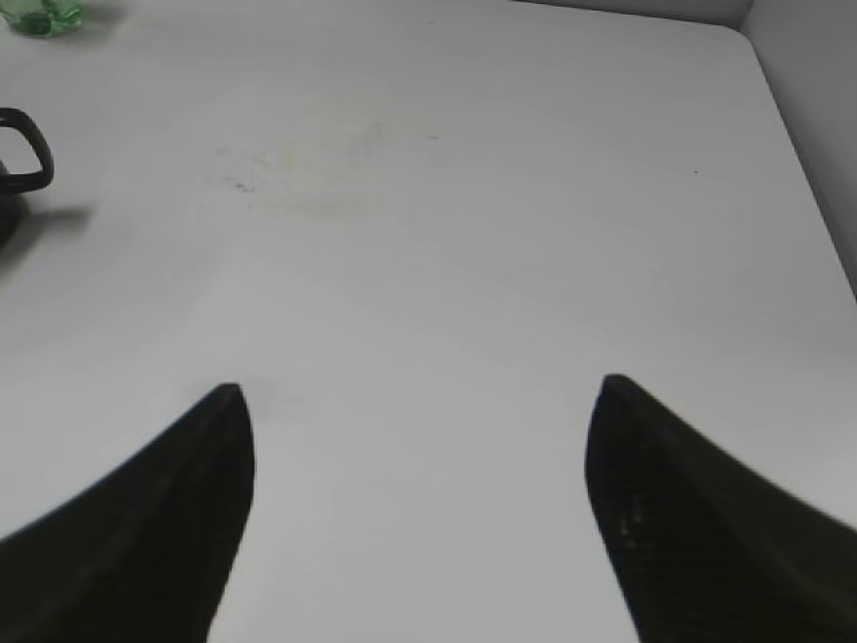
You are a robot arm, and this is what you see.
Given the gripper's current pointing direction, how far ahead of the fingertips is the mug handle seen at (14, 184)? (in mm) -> 279
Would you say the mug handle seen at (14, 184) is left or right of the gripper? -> left
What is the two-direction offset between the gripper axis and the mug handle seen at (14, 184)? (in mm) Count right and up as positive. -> (-230, -25)
